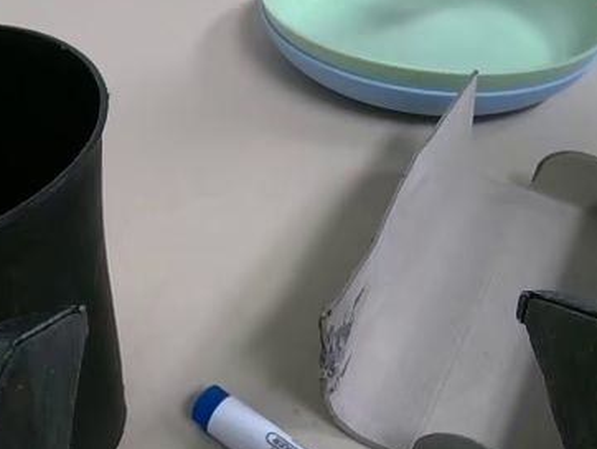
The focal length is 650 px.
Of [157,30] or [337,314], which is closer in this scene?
[337,314]

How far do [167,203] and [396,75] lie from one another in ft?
0.403

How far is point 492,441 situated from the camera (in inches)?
8.33

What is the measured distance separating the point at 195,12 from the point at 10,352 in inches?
14.54

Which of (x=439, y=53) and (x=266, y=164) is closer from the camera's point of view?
(x=266, y=164)

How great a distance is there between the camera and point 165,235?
270 mm

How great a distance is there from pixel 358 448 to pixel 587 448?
5.07 inches

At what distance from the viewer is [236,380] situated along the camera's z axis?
0.222m

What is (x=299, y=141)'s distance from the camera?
1.052 feet

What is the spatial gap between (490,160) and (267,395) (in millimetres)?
165

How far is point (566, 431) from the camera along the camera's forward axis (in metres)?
0.095

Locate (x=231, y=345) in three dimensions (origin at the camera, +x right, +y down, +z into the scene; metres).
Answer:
(-0.024, 0.044, 0.233)

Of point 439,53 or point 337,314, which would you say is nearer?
point 337,314

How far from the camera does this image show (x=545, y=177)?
0.968ft

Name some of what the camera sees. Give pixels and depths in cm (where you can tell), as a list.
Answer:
- green plate [437, 15]: 41.2 cm
- blue plate [437, 98]

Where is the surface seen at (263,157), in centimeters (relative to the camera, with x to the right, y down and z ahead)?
(-1.7, -3.1, 31.1)

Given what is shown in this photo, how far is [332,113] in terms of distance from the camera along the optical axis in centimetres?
33.9

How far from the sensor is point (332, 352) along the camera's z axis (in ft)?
0.656
